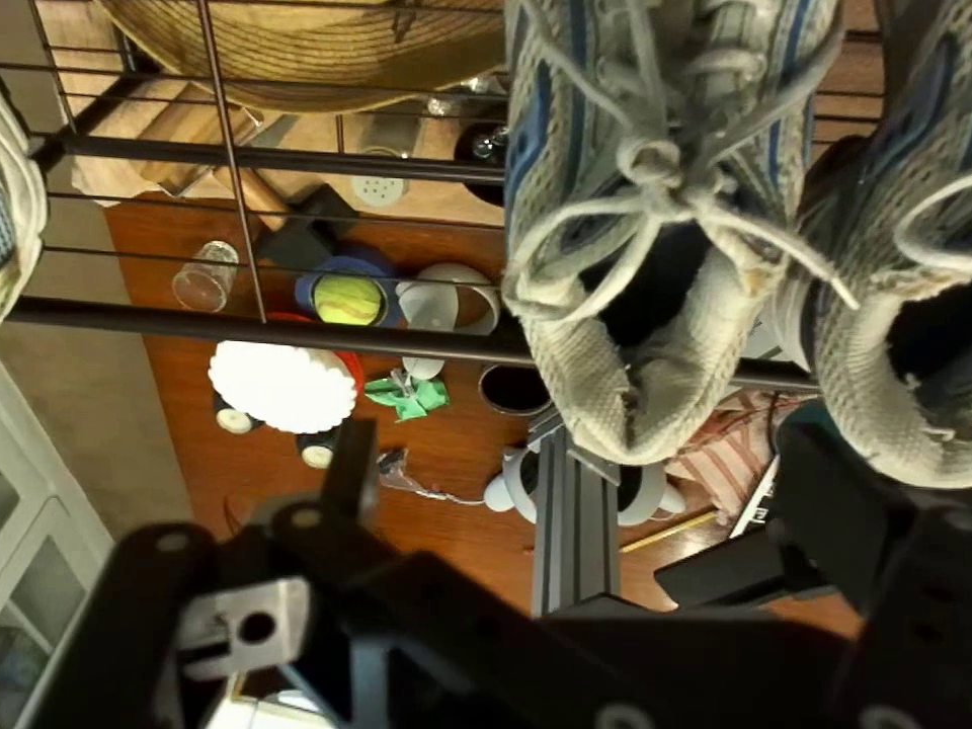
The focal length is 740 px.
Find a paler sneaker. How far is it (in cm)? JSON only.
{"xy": [659, 94], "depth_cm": 17.6}
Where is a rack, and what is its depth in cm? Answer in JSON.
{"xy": [362, 340], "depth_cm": 36.7}
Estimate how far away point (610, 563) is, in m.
0.695
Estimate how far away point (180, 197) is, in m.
0.680
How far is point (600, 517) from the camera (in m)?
0.733
